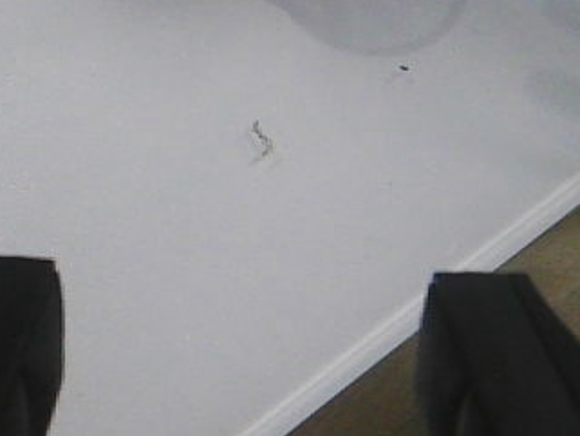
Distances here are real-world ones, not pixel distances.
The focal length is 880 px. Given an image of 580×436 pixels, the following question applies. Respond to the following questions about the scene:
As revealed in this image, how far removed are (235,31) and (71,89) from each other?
81 millimetres

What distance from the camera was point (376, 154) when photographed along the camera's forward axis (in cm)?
38.6

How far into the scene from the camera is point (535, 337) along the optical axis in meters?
0.101

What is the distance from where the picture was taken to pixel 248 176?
377 mm

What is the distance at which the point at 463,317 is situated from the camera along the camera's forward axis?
0.104 m

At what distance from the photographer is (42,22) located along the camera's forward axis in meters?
0.403

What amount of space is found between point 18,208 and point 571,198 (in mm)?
232

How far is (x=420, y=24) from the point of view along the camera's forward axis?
0.416 metres

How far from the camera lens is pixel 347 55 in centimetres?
40.7

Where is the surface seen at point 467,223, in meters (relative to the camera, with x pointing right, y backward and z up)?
(0.073, -0.375, -0.002)

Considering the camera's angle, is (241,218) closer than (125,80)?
Yes

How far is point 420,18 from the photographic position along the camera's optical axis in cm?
41.7

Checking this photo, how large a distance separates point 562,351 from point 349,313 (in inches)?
10.16

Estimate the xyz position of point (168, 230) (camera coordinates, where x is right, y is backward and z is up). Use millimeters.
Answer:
(-50, -365, -5)

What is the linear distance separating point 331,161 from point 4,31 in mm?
163

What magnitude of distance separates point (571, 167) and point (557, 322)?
30.1 cm

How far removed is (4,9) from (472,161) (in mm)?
226

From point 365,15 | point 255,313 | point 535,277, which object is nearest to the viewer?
point 255,313

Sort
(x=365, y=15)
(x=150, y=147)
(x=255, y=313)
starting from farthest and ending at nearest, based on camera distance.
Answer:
(x=365, y=15)
(x=150, y=147)
(x=255, y=313)

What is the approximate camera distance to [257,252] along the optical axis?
363mm

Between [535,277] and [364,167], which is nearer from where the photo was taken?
[364,167]

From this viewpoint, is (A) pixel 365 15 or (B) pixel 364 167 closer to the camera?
(B) pixel 364 167

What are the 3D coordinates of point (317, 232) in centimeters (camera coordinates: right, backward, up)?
(1.1, -36.9, -0.6)
